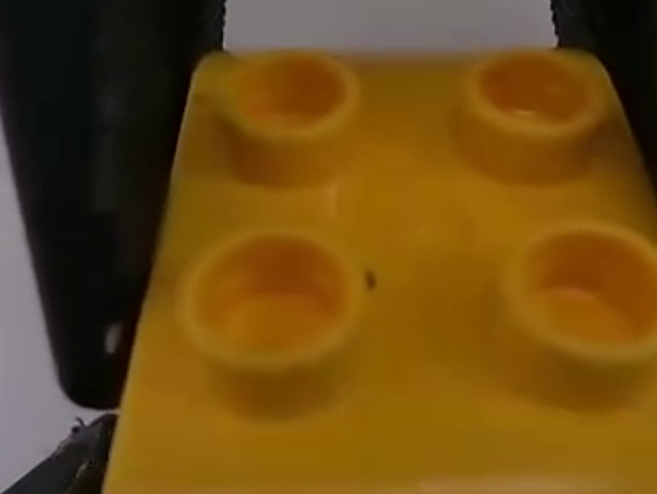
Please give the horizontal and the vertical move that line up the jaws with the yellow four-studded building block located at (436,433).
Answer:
right by 0.3cm; up by 4.0cm
